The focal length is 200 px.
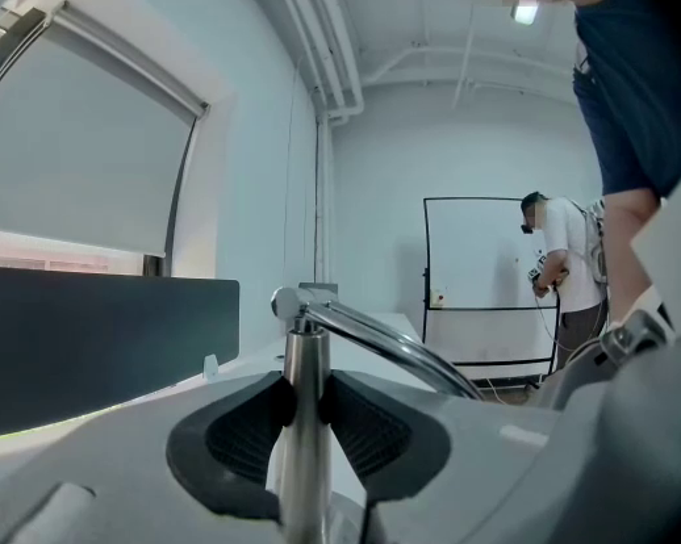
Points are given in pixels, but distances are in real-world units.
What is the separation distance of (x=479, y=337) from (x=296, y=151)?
6.971 feet

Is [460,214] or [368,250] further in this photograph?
[368,250]

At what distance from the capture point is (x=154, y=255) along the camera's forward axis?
0.509 m

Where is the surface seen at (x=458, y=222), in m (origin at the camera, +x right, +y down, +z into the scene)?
(0.954, -0.395, 1.502)

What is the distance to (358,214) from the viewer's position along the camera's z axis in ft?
6.178

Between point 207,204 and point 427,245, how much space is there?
1497 millimetres

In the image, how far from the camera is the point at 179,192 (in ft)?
1.915

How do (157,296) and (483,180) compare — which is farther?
(483,180)

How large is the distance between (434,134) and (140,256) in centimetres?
263.1

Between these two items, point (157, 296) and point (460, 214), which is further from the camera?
point (460, 214)

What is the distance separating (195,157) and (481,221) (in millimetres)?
1929

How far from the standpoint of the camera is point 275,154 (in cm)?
92.8

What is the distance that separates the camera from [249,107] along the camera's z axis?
2.207 feet

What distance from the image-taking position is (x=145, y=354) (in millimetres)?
254

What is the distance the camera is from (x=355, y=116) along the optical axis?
1973 millimetres

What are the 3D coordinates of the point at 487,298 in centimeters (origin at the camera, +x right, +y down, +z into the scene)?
(118.6, 20.8, 144.5)

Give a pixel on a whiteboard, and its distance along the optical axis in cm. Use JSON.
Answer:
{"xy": [484, 279], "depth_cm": 145.3}

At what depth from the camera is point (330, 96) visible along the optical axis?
163.9cm
